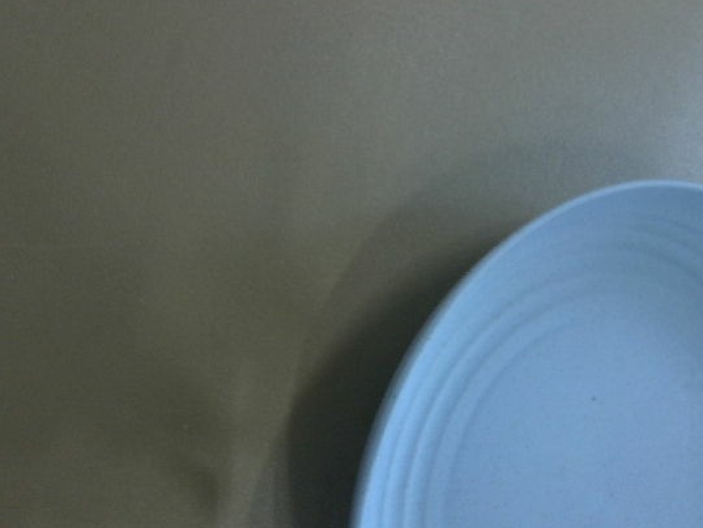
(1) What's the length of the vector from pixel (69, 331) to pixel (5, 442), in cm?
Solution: Roughly 3.1 cm in a straight line.
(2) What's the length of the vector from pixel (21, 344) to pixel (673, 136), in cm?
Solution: Roughly 23.5 cm in a straight line.
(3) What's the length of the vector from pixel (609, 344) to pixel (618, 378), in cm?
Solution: Roughly 1.3 cm in a straight line.
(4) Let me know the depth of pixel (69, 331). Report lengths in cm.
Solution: I'd estimate 15.3 cm.
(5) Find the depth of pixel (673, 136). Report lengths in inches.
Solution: About 9.4 in from the camera.
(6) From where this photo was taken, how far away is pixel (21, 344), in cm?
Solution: The depth is 14.9 cm.
